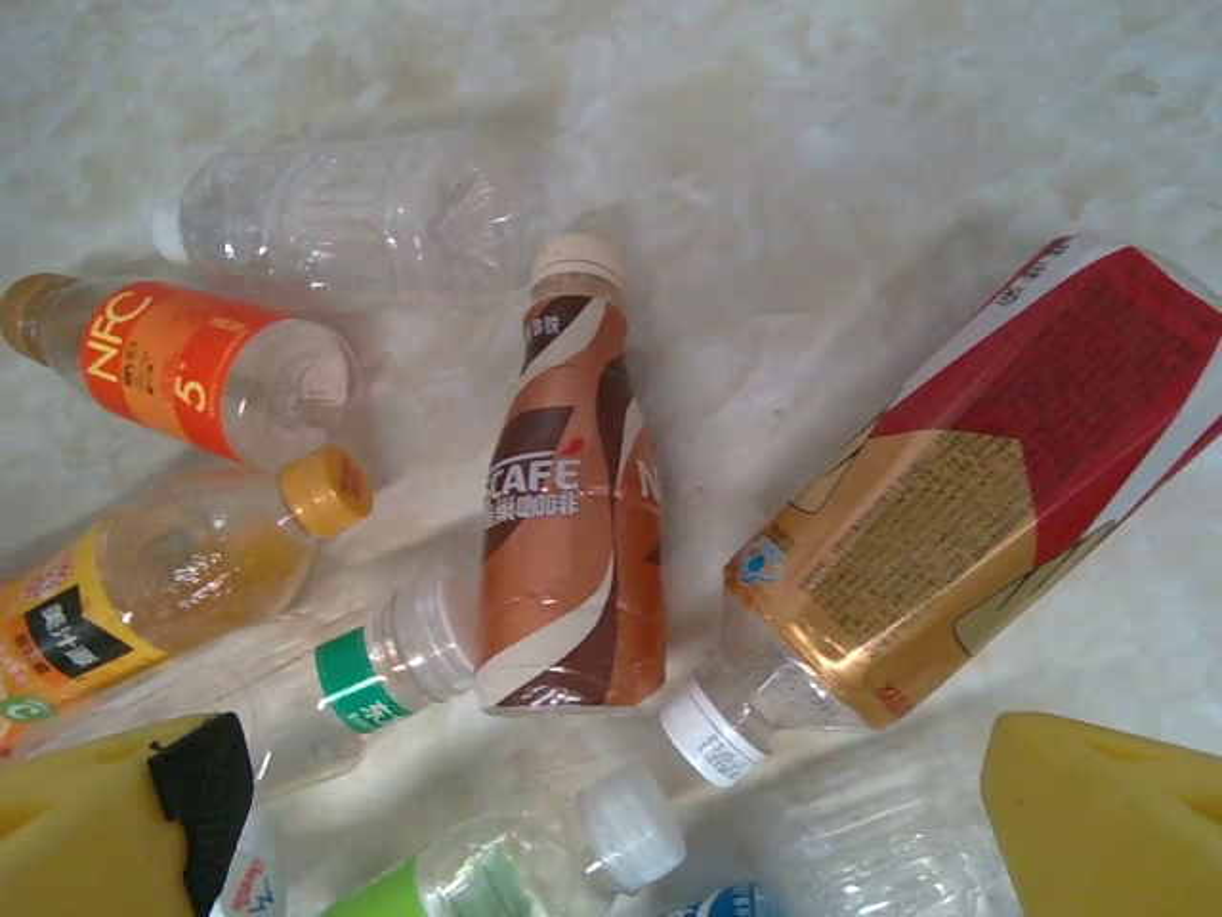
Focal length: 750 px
Horizontal direction for moving the bottle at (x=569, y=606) to the red label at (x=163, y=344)? (left/right)
a) left
b) right
-> a
Looking at the gripper camera image, is the bottle wider than 4 centimeters?
a) Yes
b) No
-> a
Down or up: in the picture, where is the red label compared with the bottle?
a) down
b) up
-> b
